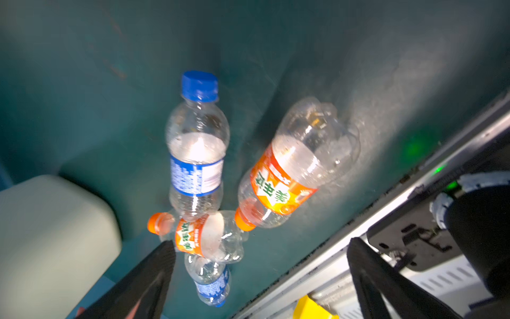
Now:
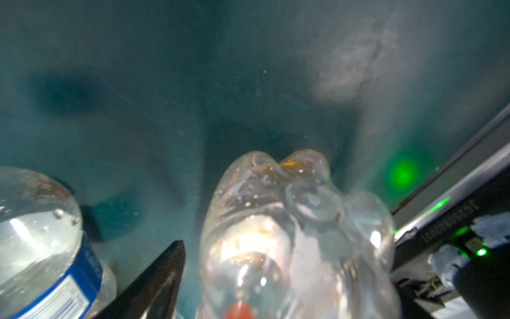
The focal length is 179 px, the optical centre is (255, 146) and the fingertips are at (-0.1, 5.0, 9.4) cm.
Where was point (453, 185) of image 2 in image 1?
[450, 155]
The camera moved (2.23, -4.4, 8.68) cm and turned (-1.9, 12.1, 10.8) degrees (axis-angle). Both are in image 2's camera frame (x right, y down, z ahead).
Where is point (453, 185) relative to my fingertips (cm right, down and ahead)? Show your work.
Same point in image 1: (450, 155)
Lens distortion: small
With the camera's turn undone = (450, 155) rotated by (1.9, -12.1, -10.8) degrees = (380, 121)
Parallax in x = 380 - 453 = -73 px
Pixels from centre = 380 - 255 = 125 px
Depth = (focal length * move right - pixels from centre * move ahead) / parallax = (179 * 2.23 - 125 * 8.68) / (-73) = (399.17 - 1085) / (-73) = -685.83 / (-73) = 9.4 cm
Right of the camera = (x - centre x) * depth / focal length = (453 - 255) * 9.4 / 179 = 10.4 cm
Down from the camera = (y - centre y) * depth / focal length = (185 - 146) * 9.4 / 179 = 2.0 cm
From the fingertips = (right, down, depth) - fingertips = (10.4, 2.0, 9.4) - (-0.1, 5.0, 9.4) = (10.5, -3.0, 0.0) cm
Between the fingers? no
